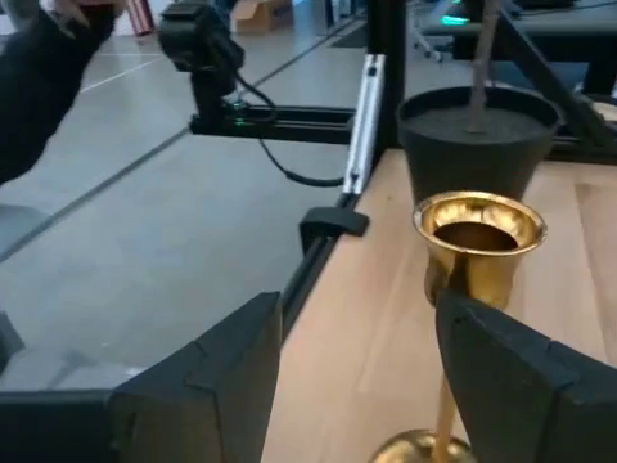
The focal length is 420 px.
The lateral correction needed for the black pot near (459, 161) is to the right.
Counting only the direction the gripper points, the black pot is ahead of the jaw tips by 8 inches.
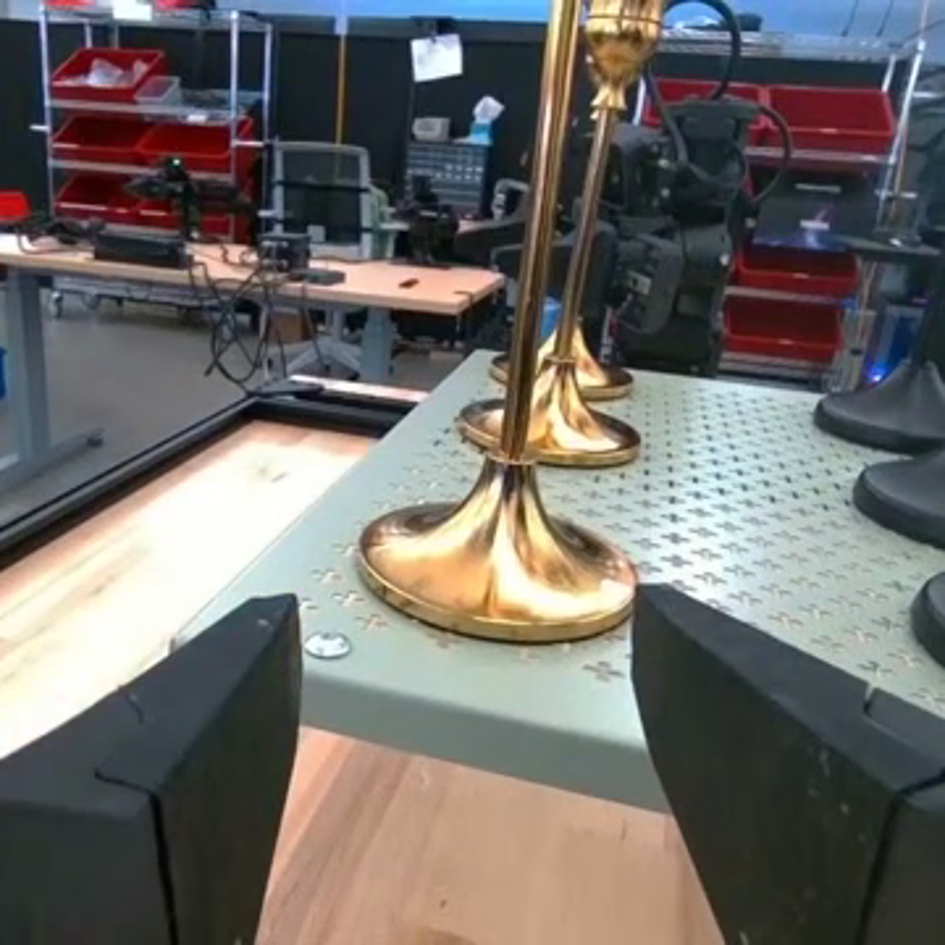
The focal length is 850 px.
The lateral correction needed for the black holder near (904, 416) is to the right.
Counting only the direction the gripper points, the black holder near (904, 416) is ahead of the jaw tips by 9 inches.
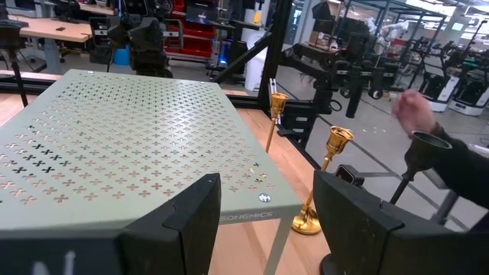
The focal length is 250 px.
The lateral correction needed for the black holder near (429, 147) is to the right.
Counting only the direction the gripper points, the black holder near (429, 147) is ahead of the jaw tips by 4 inches.
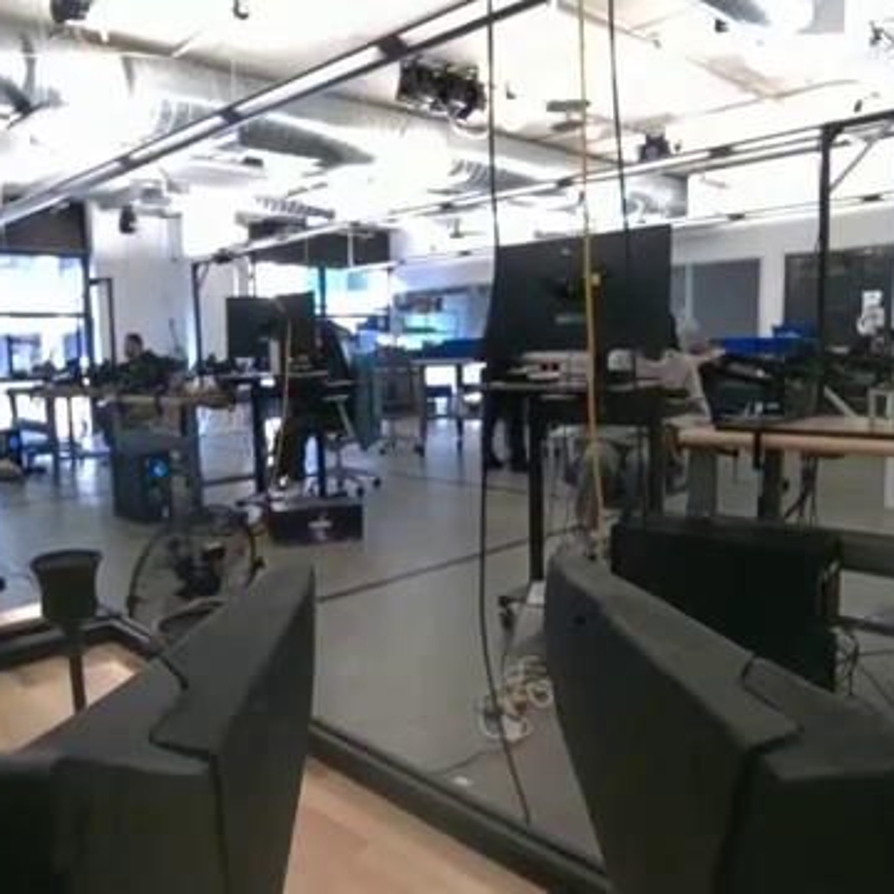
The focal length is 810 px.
The lateral correction needed for the black holder near (65, 569) is to the left.
Counting only the direction the gripper points, the black holder near (65, 569) is ahead of the jaw tips by 8 inches.
